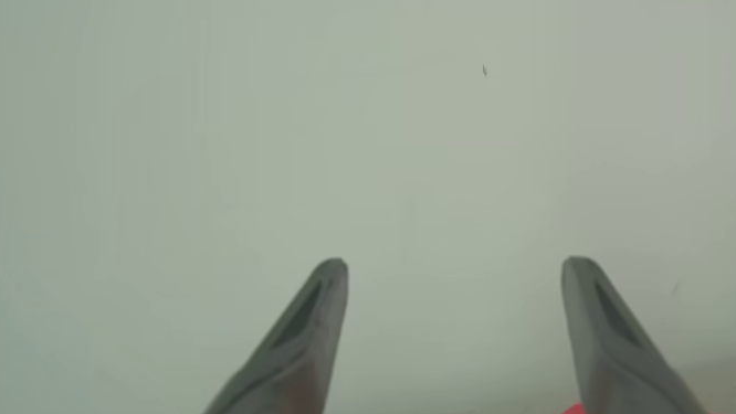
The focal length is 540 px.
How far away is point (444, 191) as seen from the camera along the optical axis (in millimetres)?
506

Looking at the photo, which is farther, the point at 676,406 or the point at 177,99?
the point at 177,99

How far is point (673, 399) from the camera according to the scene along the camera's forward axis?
67mm

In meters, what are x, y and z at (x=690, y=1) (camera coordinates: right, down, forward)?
(0.293, -0.189, 0.461)

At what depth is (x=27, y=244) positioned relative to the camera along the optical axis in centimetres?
52.8

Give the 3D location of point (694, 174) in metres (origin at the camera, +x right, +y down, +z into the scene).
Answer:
(0.327, -0.034, 0.494)

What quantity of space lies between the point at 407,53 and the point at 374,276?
20.9cm

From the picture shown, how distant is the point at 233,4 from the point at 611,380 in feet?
1.54

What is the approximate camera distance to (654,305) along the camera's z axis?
525mm

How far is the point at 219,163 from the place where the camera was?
50.7cm

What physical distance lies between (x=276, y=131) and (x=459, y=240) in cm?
19.6

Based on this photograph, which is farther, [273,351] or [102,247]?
[102,247]

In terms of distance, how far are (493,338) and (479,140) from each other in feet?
0.68

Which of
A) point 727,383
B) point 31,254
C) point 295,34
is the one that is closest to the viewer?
point 727,383

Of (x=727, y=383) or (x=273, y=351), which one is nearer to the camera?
(x=273, y=351)

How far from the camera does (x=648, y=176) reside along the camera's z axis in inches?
19.53

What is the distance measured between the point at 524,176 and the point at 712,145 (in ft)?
0.63

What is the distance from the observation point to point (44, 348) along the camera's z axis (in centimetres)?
55.0

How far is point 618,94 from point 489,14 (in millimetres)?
141

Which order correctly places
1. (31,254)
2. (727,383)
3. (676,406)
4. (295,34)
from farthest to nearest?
(31,254), (295,34), (727,383), (676,406)

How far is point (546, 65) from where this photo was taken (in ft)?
1.57

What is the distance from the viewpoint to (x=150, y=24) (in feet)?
1.59

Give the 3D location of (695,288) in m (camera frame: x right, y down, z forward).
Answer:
(0.353, 0.086, 0.521)
